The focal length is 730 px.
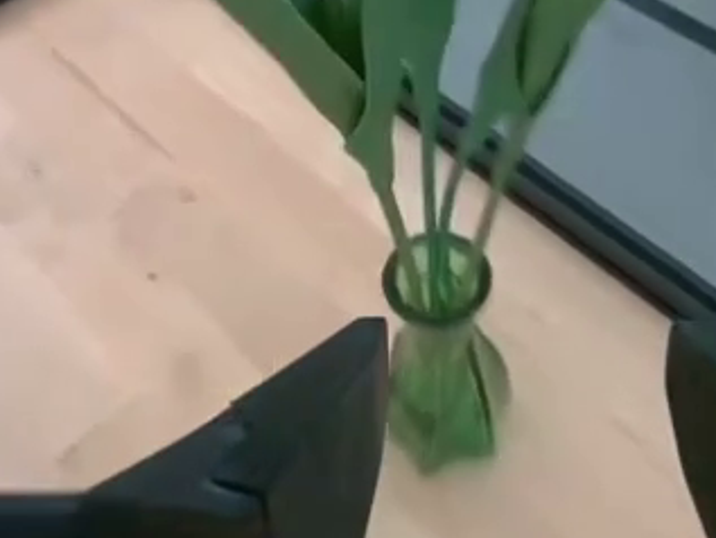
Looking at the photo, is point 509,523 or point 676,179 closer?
point 509,523

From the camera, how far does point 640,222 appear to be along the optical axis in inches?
53.95

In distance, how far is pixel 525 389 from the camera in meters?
0.350

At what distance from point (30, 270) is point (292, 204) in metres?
0.141

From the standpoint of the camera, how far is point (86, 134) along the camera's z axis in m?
0.463

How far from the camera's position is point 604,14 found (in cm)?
165.5

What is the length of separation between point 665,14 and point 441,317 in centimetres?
170.2

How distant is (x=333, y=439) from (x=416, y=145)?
36.8cm

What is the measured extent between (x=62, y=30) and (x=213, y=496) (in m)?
0.521

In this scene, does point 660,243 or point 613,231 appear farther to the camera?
point 660,243

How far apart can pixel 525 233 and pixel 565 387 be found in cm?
8.9

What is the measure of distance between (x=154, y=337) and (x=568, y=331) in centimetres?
20.9

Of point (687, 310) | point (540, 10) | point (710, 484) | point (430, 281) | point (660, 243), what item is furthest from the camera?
point (660, 243)

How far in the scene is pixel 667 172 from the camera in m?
1.419

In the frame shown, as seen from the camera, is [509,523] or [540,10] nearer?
[540,10]

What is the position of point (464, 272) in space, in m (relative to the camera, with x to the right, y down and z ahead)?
(0.036, 0.001, 0.240)

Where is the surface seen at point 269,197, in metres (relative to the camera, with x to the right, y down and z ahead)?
(-0.048, -0.041, 0.424)

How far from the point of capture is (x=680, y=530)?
31.1cm

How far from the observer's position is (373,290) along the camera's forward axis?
387 mm

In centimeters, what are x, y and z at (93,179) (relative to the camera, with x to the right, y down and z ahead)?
(-15.0, -5.3, 44.4)

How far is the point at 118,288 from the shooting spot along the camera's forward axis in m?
0.405

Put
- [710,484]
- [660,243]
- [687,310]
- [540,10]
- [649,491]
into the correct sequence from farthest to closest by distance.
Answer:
1. [660,243]
2. [687,310]
3. [649,491]
4. [540,10]
5. [710,484]

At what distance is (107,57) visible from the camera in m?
0.495
